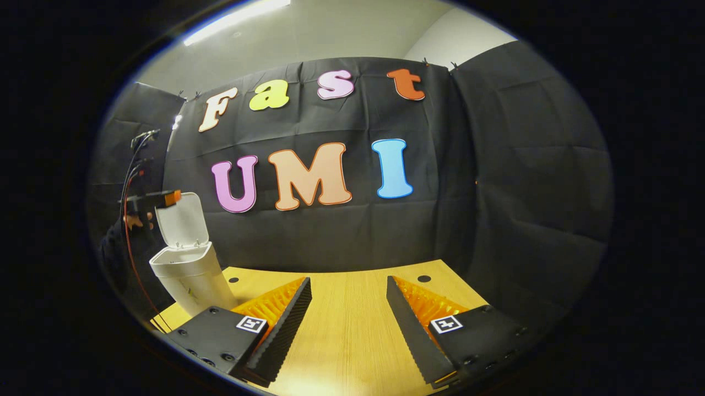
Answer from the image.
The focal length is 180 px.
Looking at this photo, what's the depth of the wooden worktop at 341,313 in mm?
530 millimetres

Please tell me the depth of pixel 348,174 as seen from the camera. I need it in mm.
795 millimetres

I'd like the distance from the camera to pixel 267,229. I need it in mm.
844 millimetres

